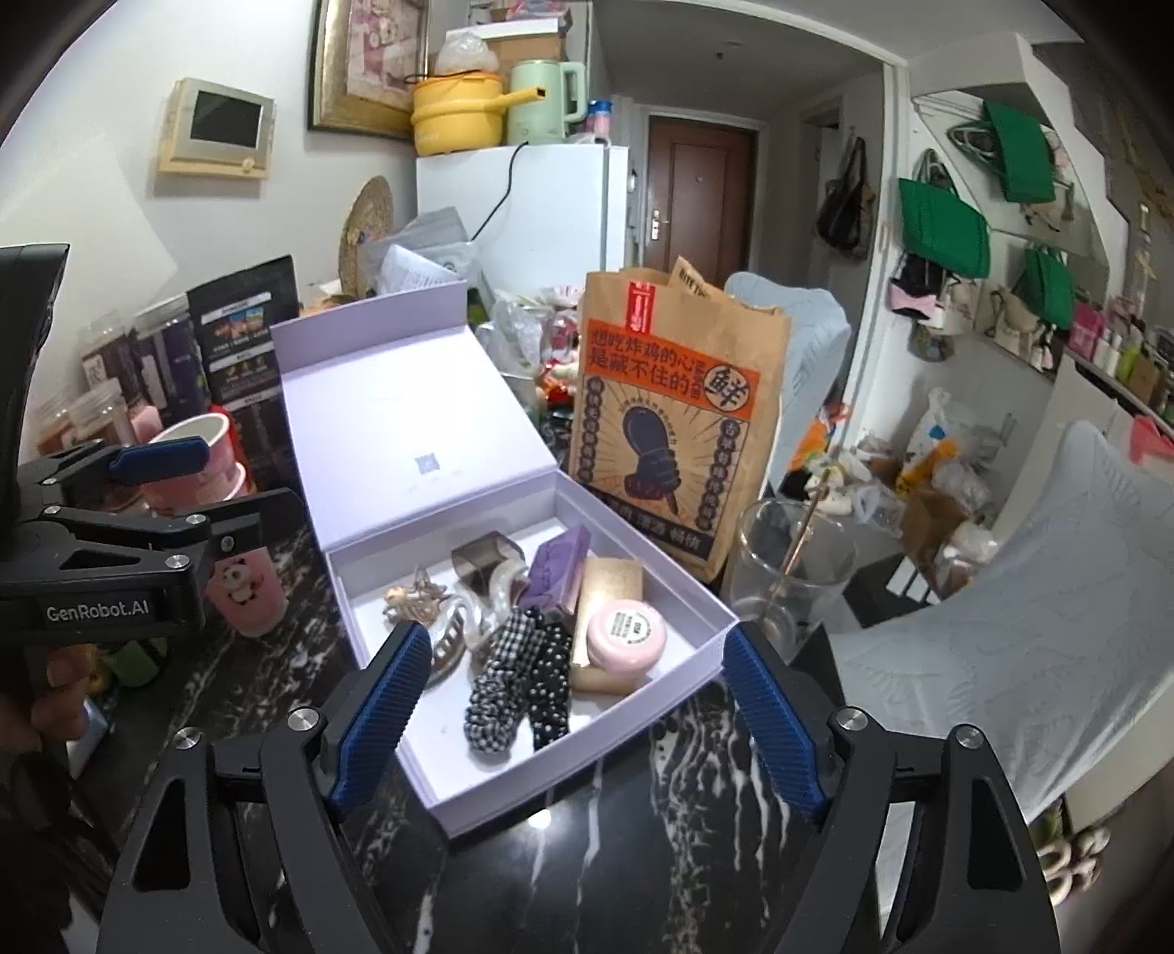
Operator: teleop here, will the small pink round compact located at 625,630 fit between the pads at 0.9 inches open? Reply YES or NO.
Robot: NO
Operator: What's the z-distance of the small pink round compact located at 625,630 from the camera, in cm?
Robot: 26.3 centimeters
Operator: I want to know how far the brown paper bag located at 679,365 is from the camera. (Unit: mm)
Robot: 307 millimeters
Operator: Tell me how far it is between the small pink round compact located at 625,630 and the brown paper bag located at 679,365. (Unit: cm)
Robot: 18.5 centimeters
